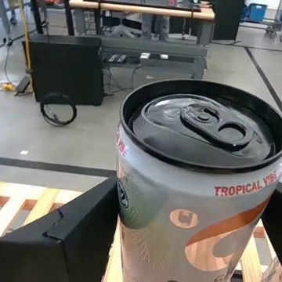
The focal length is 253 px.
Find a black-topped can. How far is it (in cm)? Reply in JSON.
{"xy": [201, 195], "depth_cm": 7.2}
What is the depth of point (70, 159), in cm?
178.6
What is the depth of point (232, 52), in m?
4.093
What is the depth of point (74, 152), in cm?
185.3
